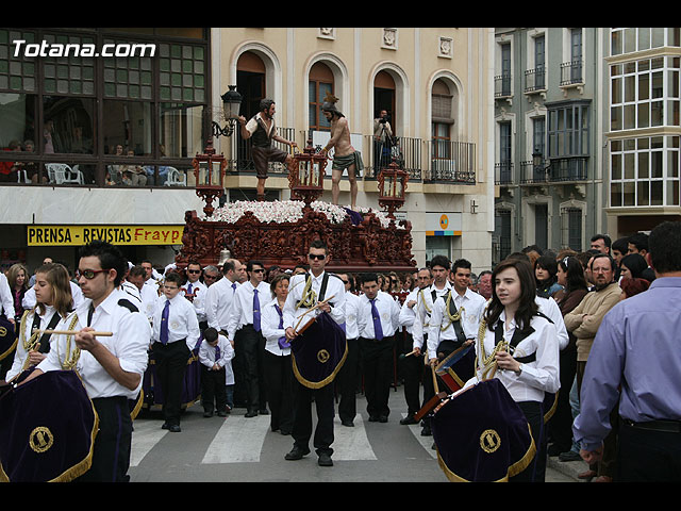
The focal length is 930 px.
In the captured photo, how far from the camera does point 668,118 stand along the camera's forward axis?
115 feet

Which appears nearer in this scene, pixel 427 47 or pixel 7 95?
pixel 7 95

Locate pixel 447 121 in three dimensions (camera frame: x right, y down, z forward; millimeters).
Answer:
(3631, -4534, 31703)

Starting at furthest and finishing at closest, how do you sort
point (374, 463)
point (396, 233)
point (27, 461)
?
point (396, 233) > point (374, 463) > point (27, 461)

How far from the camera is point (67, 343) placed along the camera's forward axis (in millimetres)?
5824

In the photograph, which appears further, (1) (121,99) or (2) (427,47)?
(2) (427,47)

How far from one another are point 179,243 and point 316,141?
17.9 ft

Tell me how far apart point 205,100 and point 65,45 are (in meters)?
3.93

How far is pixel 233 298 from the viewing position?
42.4ft

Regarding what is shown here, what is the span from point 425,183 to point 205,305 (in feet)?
59.3

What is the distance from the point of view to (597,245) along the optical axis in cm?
1188

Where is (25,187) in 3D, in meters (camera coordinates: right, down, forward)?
(-7.89, -1.69, 23.34)

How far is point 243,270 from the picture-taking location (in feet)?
45.8

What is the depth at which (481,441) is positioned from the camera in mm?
5730

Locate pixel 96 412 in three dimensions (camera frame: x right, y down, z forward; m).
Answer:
(-1.49, 0.96, 5.71)

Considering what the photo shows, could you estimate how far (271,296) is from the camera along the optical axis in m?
11.7

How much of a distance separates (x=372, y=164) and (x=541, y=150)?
1317 centimetres

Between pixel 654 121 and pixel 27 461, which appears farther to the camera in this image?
pixel 654 121

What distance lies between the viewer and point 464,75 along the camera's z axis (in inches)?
1246

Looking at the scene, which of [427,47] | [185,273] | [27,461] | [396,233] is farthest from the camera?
[427,47]

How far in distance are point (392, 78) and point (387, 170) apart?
11289mm

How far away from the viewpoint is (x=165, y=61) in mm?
24922

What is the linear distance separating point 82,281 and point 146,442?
5245 mm
